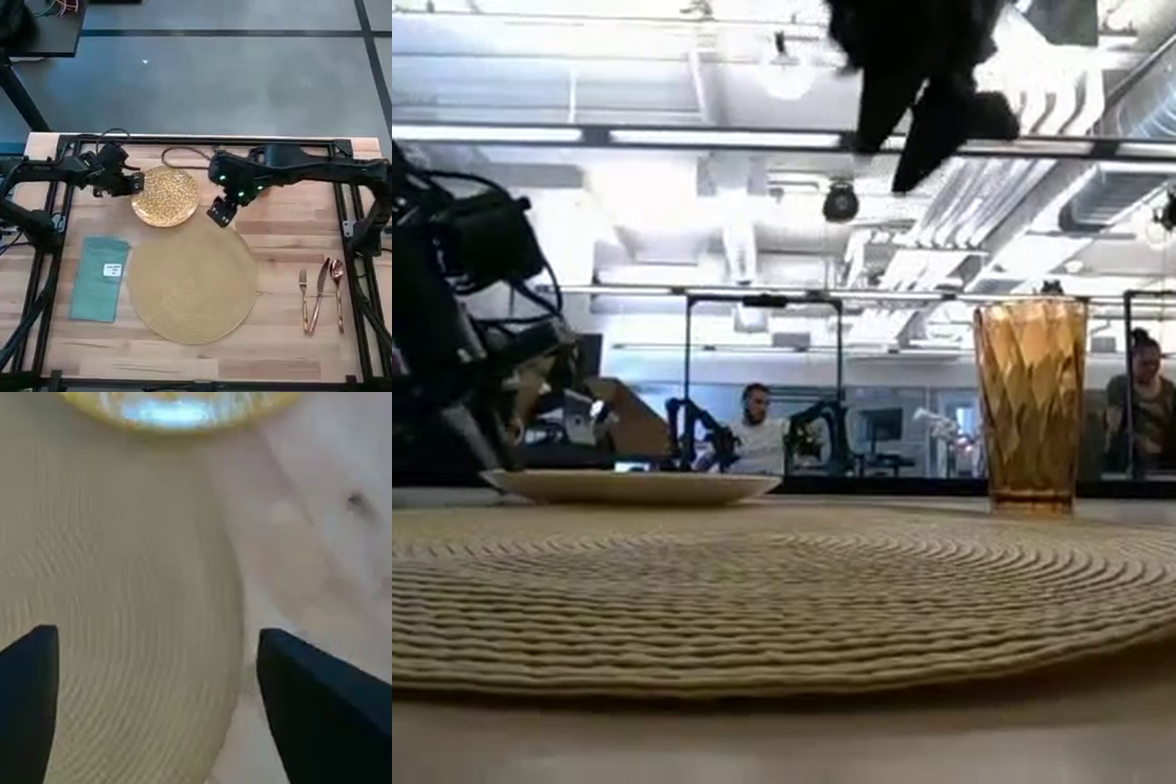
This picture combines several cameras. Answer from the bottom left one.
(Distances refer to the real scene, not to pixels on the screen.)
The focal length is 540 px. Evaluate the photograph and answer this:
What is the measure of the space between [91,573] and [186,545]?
5.9cm

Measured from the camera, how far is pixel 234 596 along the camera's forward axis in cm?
31.7

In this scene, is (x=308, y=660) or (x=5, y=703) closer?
(x=5, y=703)

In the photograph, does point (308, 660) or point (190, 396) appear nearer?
point (308, 660)

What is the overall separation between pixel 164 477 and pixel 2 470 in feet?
0.332

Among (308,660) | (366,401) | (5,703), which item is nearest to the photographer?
(5,703)

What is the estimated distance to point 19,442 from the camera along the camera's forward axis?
1.042 feet

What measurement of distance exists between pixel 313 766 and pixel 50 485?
10.57 inches

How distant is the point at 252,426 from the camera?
0.315 meters

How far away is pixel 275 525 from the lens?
317 mm

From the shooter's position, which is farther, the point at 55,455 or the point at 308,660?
the point at 55,455

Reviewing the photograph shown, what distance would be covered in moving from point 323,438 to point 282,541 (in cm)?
6.2

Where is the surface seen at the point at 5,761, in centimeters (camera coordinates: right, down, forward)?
(-2.5, 2.3, 6.8)

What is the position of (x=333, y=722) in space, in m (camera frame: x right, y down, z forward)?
(0.019, 0.019, 0.082)

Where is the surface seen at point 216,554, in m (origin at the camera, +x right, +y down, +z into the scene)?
(0.010, -0.019, 0.317)

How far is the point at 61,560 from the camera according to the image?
0.319 metres

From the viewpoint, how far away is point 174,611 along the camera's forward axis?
31.8 cm

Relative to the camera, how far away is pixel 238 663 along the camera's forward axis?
31.9 cm

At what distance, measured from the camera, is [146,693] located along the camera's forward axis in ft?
1.052

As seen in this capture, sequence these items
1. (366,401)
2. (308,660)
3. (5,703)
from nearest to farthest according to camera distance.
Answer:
(5,703)
(308,660)
(366,401)

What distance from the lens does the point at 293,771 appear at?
0.097 m

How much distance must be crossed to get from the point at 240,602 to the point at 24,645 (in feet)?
0.762

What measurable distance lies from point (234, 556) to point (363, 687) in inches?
9.27
